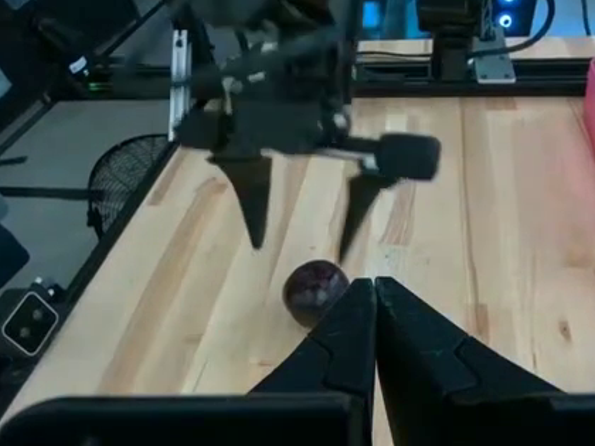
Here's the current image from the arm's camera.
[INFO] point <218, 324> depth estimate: 16.5 in.
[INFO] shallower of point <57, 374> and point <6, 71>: Point <57, 374>.
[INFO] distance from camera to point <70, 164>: 88.2 in.
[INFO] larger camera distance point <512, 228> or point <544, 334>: Point <512, 228>.
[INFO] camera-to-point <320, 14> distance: 11.3 in.
